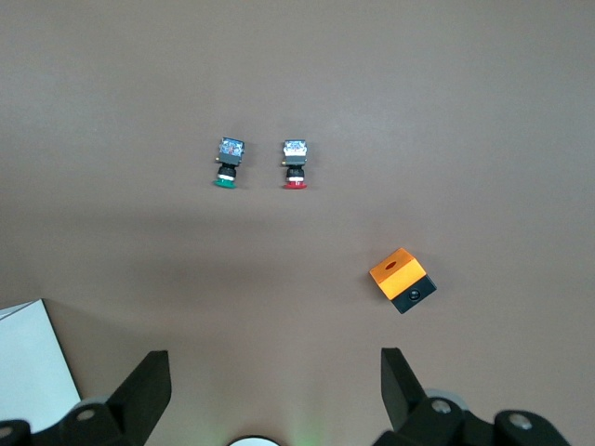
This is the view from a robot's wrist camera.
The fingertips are forty-six centimetres off the table.
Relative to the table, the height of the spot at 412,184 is zero centimetres.
